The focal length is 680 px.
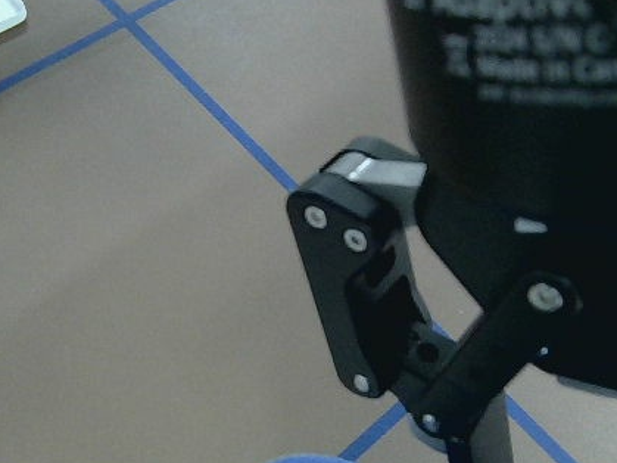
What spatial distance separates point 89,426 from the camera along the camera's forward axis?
436 mm

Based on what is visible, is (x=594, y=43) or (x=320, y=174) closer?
(x=594, y=43)

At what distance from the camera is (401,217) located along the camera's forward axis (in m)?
0.166

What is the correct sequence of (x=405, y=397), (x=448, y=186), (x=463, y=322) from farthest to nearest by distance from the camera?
(x=463, y=322), (x=405, y=397), (x=448, y=186)

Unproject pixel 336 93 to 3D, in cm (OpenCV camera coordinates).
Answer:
(2.4, -11.6, 58.4)

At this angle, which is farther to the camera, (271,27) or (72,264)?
(271,27)

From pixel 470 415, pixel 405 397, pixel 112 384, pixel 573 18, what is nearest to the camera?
pixel 573 18

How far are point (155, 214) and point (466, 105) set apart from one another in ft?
1.436

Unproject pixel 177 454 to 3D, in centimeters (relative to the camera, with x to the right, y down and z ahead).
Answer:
(-8.4, 14.2, 43.0)

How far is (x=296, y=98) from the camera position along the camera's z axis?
57.9 cm

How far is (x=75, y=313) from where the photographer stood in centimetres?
47.5

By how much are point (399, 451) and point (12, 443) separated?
0.811 ft

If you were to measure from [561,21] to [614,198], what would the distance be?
0.026 meters

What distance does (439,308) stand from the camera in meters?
0.491

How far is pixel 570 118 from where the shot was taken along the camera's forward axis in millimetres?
94

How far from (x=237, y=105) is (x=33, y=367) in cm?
26.0

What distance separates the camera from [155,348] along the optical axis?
465mm

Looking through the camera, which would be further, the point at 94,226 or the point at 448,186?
the point at 94,226

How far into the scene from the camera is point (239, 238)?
0.510m

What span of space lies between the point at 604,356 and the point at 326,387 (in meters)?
0.342

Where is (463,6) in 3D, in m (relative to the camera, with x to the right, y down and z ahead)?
(0.021, -0.030, 0.093)

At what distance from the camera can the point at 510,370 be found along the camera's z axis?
0.147 meters

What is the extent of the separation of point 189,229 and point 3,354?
0.500 ft
